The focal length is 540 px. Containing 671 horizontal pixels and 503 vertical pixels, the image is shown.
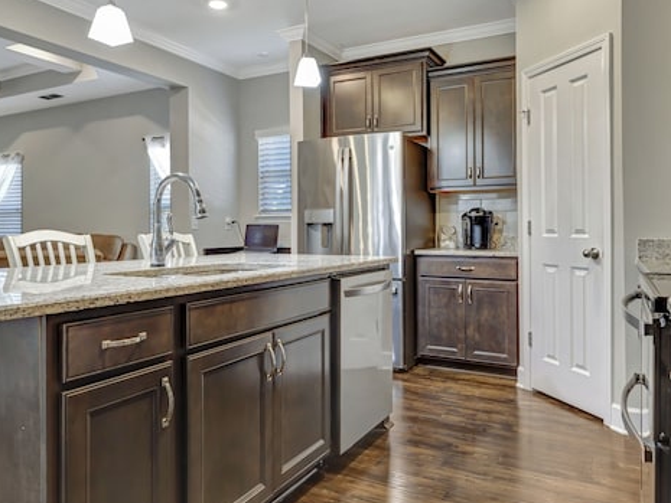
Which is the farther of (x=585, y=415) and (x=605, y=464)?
(x=585, y=415)

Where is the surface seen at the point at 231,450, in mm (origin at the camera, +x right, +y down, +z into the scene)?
(-326, 625, 1694)

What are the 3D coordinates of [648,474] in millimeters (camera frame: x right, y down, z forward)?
(898, 641, 1540)

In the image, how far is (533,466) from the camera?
2403 mm

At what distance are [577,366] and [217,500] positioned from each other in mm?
2319

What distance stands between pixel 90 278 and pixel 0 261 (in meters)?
3.57

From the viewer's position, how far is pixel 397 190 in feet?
13.2

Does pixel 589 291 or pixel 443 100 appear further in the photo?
pixel 443 100

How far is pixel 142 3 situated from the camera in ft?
13.2

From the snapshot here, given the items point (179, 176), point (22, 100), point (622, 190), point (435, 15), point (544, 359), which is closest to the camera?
point (179, 176)

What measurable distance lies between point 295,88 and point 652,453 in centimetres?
385

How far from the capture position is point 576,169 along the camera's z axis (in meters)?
3.10

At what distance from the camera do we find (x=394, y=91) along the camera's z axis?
441 centimetres

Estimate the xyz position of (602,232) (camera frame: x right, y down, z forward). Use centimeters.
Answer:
(144, -10, 291)

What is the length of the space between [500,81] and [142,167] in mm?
4290

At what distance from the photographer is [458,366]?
4153 mm

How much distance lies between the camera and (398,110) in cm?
440

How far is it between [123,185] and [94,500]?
5893 mm

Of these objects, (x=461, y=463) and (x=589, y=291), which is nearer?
(x=461, y=463)

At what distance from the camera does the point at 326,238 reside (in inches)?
170

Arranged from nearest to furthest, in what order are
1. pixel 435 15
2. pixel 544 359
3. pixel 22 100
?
1. pixel 544 359
2. pixel 435 15
3. pixel 22 100

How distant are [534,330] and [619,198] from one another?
1097 millimetres

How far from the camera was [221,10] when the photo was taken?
414 cm
